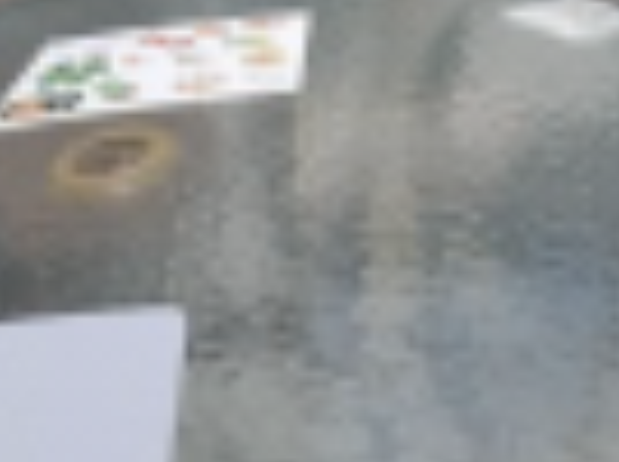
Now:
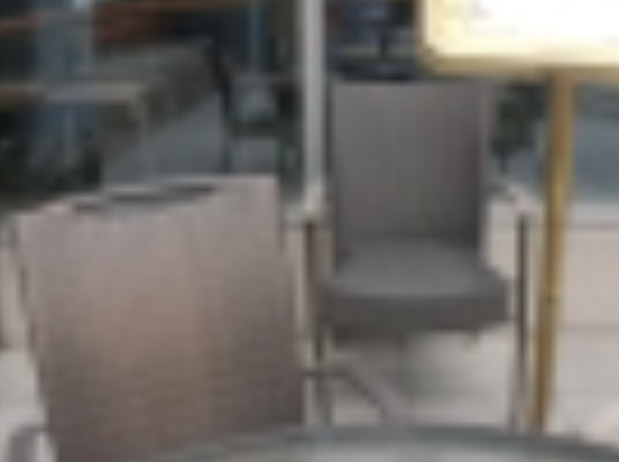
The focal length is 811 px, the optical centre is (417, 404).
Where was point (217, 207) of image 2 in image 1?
out of view
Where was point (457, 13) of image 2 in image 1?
out of view
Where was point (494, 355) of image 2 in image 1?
hidden
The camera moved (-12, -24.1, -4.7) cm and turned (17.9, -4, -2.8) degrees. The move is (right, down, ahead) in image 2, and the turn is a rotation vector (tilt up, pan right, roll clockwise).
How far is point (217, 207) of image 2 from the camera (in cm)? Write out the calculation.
Match in image 1: out of view, so can't triangulate
Estimated depth ≈ 141.0 cm
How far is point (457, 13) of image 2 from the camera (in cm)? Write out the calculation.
Match in image 1: out of view, so can't triangulate
Estimated depth ≈ 99.3 cm
